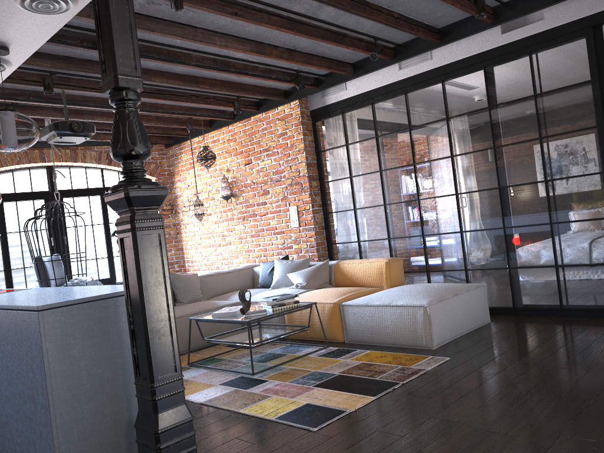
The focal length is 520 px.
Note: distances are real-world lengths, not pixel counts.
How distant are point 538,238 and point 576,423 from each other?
2.57m

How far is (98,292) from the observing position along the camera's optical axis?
251cm

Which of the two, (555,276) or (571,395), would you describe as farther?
(555,276)

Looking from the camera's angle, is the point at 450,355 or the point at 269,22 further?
the point at 269,22

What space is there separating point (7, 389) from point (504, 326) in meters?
3.69

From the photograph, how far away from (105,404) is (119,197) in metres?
0.92

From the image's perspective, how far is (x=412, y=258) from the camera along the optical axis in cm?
555

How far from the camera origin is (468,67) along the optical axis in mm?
4941

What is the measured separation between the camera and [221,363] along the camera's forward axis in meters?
4.34

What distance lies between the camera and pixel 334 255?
20.7 feet

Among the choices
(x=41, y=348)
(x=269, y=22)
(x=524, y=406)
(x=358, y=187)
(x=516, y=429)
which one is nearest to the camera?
(x=41, y=348)

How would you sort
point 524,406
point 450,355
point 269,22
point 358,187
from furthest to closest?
point 358,187
point 269,22
point 450,355
point 524,406

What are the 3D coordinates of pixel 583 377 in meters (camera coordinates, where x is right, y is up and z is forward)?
(1.59, -0.83, 2.96)

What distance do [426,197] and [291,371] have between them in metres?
2.48

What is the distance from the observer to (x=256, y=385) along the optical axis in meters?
3.56

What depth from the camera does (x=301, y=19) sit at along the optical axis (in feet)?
14.0

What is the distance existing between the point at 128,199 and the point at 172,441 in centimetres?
99

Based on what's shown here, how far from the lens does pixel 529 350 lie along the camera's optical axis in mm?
3619

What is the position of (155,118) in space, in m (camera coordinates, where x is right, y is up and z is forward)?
(-1.89, 1.43, 6.75)

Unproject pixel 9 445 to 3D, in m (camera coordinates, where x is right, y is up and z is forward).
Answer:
(-1.42, -1.05, 2.54)

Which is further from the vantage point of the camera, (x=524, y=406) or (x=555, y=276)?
(x=555, y=276)

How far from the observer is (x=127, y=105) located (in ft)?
7.11

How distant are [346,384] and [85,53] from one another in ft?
11.3
